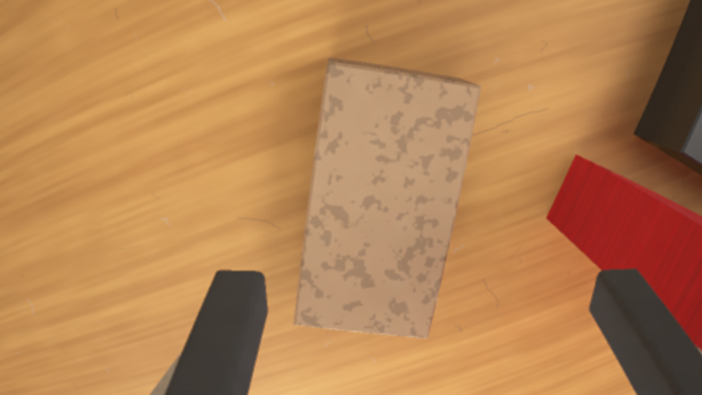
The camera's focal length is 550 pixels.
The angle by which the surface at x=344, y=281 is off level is 0°.
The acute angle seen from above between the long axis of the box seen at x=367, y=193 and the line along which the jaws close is 82°.
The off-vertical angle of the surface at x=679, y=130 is 0°.
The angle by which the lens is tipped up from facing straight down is 17°.
